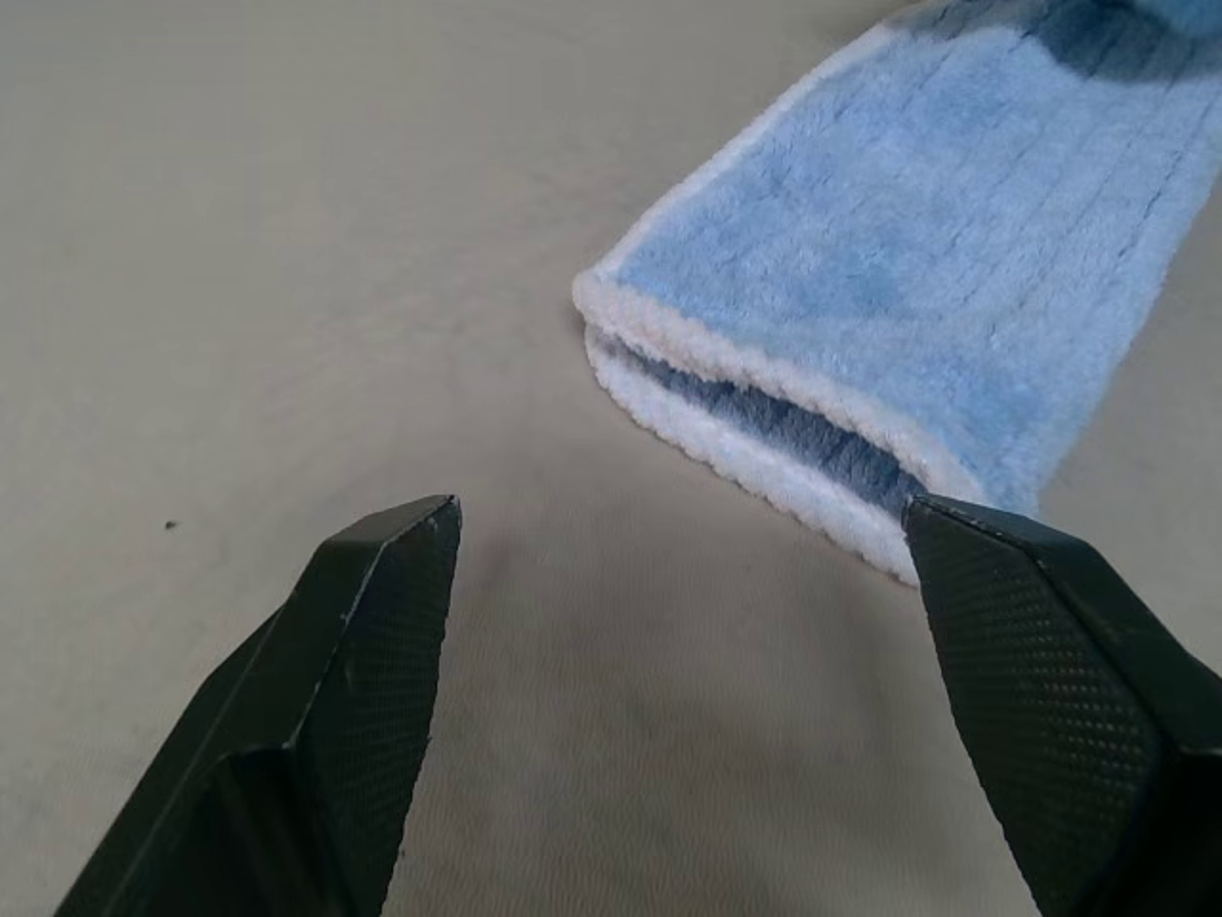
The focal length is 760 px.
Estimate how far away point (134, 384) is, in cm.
16.4
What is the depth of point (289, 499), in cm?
14.4
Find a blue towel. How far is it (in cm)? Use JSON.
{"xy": [888, 304], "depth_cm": 15.4}
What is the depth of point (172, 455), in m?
0.151
